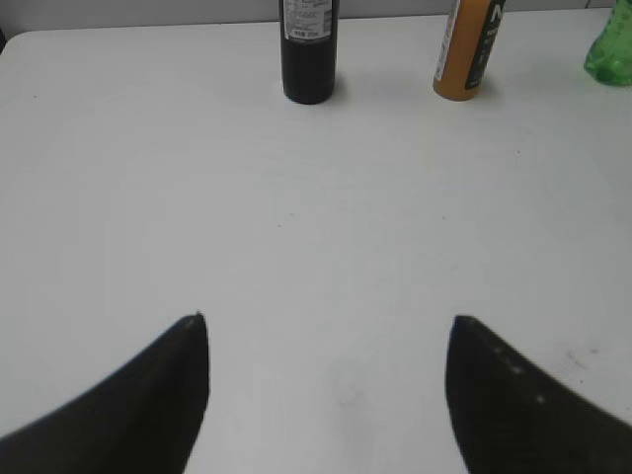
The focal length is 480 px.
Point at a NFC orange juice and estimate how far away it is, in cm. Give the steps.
Position in the image: (471, 47)
Endpoints: (444, 39), (490, 54)
Size in pixels = sqrt((490 - 444)**2 + (54 - 39)**2) = 48 px
Actual size ~ 5.2 cm
Depth = focal length * actual size / size in pixels = 480 * 5.2 / 48 = 52.0 cm
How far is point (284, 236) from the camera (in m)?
0.439
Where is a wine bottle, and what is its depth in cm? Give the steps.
Position in the image: (311, 50)
Endpoints: (280, 52), (336, 52)
Size in pixels = 336 - 280 = 56 px
Actual size ~ 6.0 cm
Depth = focal length * actual size / size in pixels = 480 * 6.0 / 56 = 51.4 cm
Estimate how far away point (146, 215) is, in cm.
45.0
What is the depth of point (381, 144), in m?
0.525
